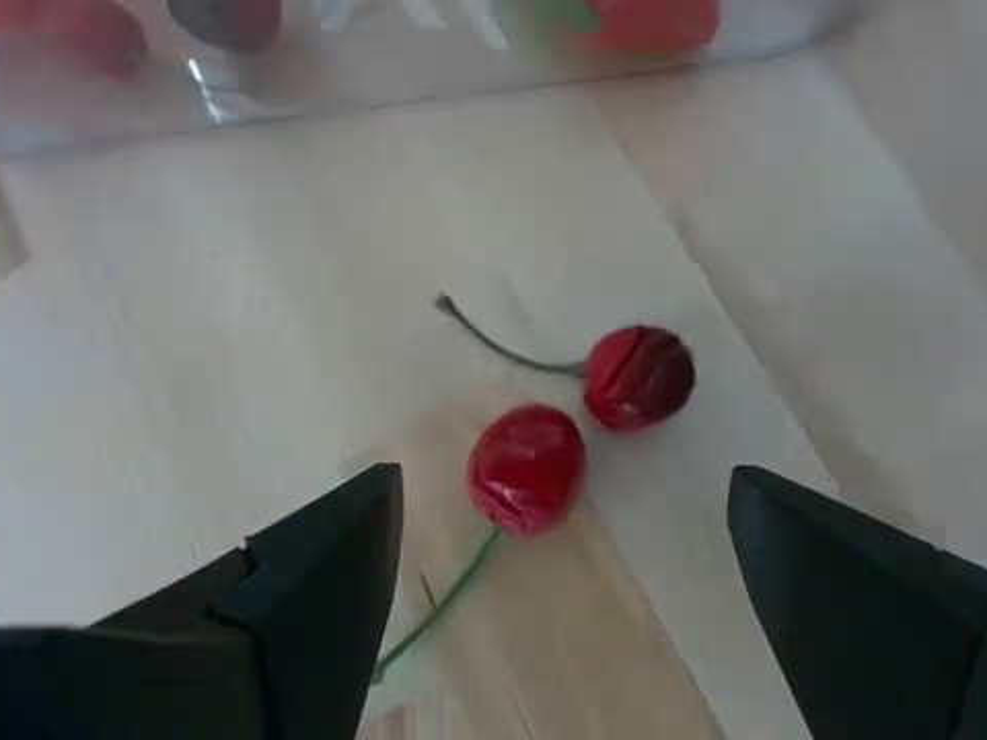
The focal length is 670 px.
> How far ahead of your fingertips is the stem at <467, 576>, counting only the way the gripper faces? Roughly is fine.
0.02 m
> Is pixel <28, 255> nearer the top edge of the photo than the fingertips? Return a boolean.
True
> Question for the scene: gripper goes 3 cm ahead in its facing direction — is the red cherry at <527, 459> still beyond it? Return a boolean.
False
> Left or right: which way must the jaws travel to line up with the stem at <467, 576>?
Left
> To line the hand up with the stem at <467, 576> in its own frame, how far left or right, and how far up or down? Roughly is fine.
0.02 m to the left; 0.03 m down
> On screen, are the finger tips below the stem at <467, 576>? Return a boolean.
False
